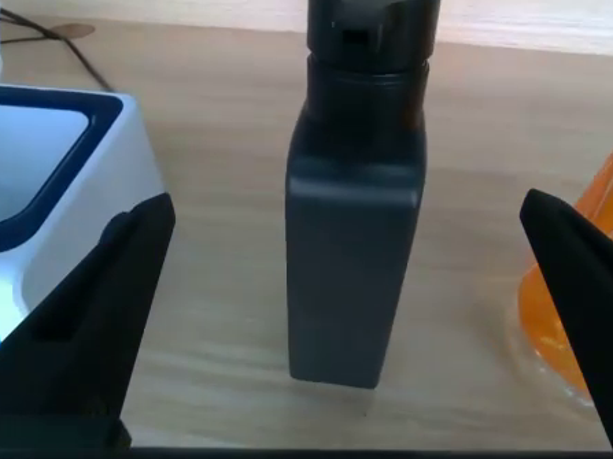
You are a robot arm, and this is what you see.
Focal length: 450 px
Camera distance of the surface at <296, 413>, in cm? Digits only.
16.9

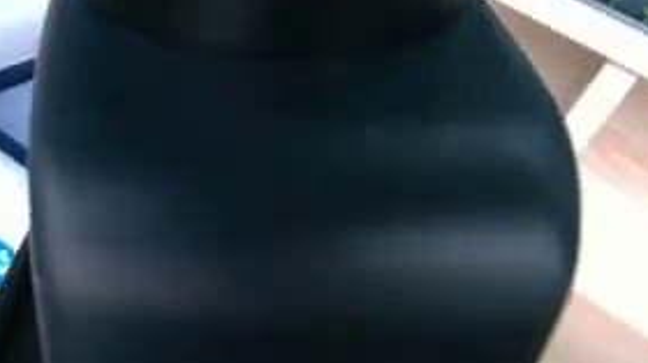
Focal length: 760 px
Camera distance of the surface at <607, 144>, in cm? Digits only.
55.8

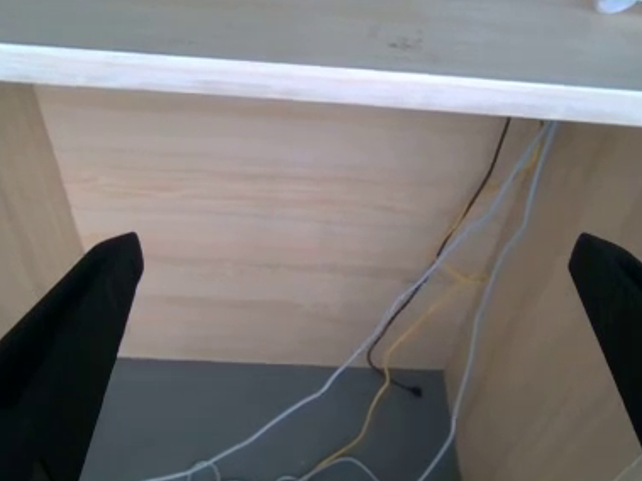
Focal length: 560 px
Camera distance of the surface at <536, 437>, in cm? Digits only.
83.2

